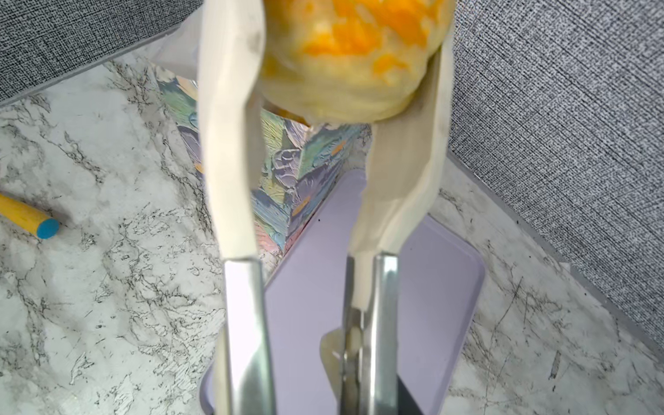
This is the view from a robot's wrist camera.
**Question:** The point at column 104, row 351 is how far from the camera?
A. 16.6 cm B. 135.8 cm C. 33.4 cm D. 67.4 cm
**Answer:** C

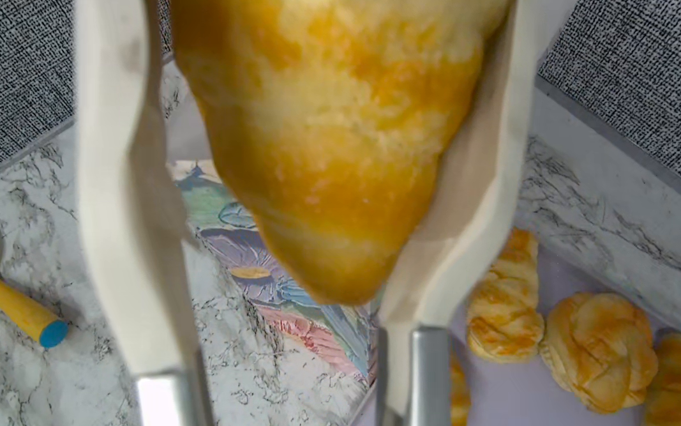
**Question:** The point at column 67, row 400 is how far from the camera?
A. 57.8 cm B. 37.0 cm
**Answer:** B

